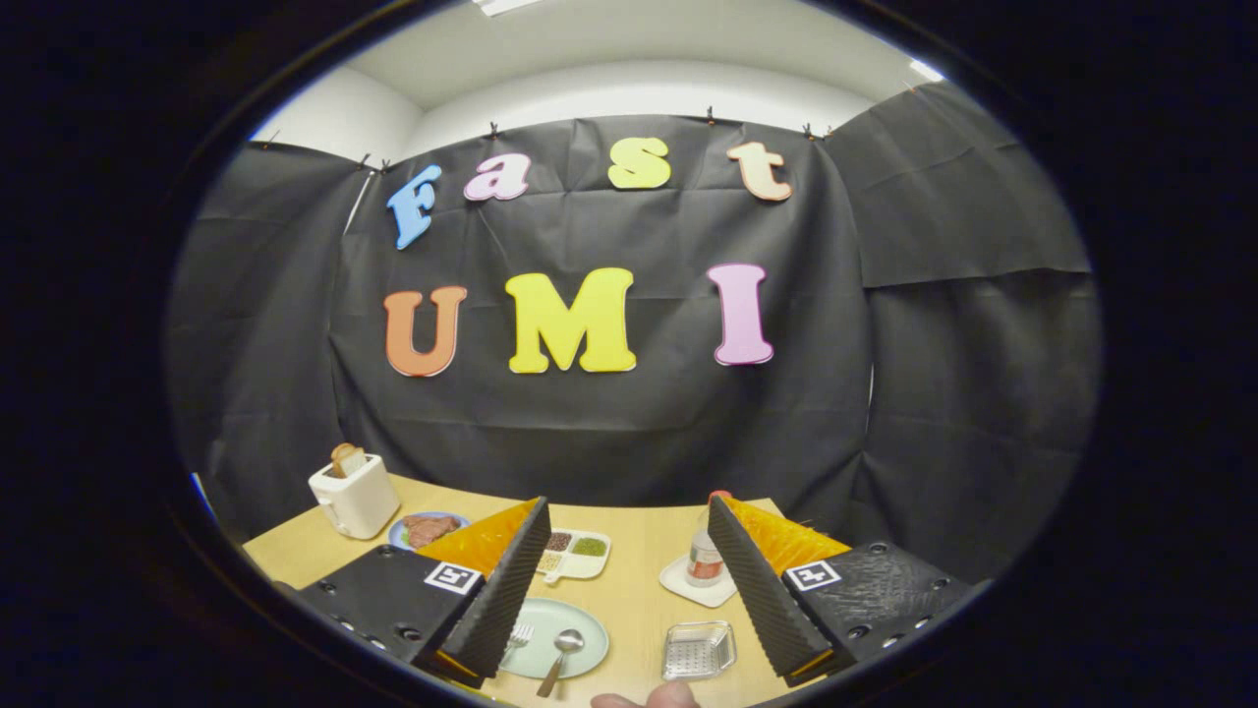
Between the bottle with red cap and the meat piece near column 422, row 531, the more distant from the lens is the meat piece.
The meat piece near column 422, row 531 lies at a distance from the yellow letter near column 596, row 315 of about 72 cm.
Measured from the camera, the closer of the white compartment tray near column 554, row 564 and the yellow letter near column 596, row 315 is the white compartment tray.
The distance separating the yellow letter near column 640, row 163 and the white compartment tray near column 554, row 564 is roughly 118 cm.
